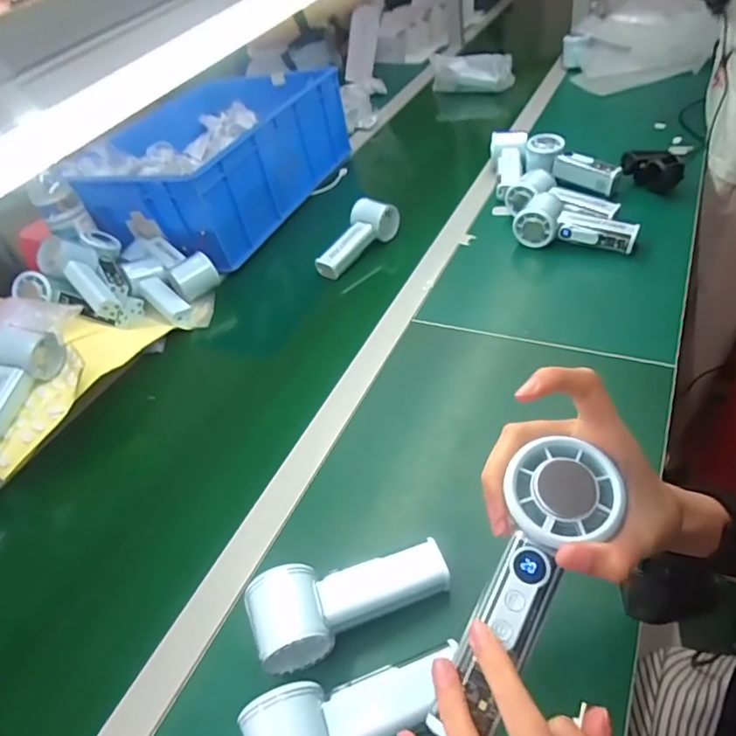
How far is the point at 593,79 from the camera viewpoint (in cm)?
112.1

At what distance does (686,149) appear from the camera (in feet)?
2.903

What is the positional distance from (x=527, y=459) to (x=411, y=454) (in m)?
0.262

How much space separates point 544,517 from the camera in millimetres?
260

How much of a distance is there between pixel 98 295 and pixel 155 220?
7.12 inches

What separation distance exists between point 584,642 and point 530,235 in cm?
53.7

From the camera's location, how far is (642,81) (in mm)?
1116

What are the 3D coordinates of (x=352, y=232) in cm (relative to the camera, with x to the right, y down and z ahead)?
(-2.4, -20.8, 80.7)

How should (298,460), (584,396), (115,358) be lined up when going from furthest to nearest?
(115,358) → (298,460) → (584,396)

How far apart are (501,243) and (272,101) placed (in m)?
0.678

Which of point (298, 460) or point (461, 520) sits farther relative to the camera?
point (298, 460)

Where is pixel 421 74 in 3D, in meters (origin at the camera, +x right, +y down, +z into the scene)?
(0.137, -0.747, 1.335)

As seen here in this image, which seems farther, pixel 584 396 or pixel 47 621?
pixel 47 621

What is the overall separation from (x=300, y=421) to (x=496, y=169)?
0.572 metres

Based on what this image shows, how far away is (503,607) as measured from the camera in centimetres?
24.8

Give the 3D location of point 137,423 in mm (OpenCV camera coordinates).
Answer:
(-347, 84, 789)

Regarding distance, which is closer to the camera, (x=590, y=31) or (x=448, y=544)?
(x=448, y=544)

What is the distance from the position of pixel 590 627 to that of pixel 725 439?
3.091ft

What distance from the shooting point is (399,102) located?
1.435 meters

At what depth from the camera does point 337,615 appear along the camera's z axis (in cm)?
38.7

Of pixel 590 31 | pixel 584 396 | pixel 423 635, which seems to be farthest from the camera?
pixel 590 31

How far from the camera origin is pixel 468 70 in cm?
125.9

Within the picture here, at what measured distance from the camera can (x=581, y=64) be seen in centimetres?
115.2
